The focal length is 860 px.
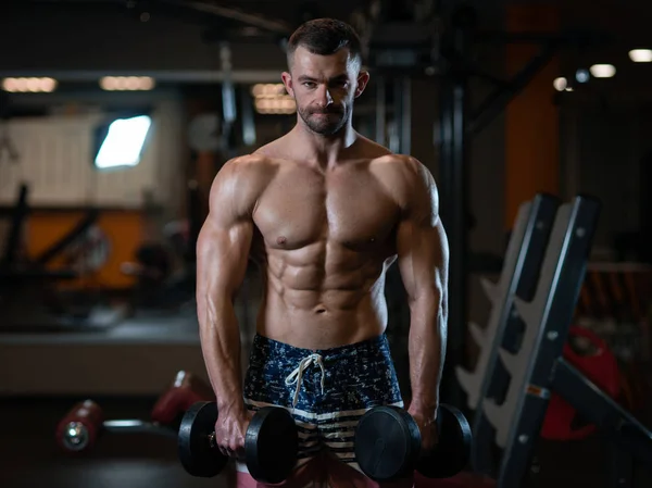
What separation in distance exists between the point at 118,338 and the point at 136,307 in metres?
2.15

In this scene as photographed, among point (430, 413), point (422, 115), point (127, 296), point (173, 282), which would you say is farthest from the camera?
point (127, 296)

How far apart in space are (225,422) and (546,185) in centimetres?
377

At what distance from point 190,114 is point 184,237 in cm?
209

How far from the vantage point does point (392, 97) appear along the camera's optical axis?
4441 mm

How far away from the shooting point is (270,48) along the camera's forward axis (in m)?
4.63

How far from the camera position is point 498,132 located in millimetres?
4672

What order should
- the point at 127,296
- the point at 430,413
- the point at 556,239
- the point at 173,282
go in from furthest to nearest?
the point at 127,296 → the point at 173,282 → the point at 556,239 → the point at 430,413

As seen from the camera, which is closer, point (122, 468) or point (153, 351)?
point (122, 468)

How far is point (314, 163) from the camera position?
154 centimetres

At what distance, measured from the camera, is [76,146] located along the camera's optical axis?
319 inches

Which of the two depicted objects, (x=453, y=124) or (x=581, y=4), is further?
(x=581, y=4)

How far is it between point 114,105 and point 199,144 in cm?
438

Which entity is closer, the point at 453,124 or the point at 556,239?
the point at 556,239

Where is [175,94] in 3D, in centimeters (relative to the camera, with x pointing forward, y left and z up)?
(847, 148, 147)

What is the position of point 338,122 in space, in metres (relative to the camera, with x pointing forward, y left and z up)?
(1.48, -0.02, 0.21)

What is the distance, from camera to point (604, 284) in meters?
4.70

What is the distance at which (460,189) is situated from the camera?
10.9 feet

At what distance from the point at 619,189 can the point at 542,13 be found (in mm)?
2775

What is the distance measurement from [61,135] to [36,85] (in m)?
0.57

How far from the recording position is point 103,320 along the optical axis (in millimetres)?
5902

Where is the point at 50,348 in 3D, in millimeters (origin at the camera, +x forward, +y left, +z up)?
(4711, 1502, -569)

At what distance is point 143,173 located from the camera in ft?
28.2
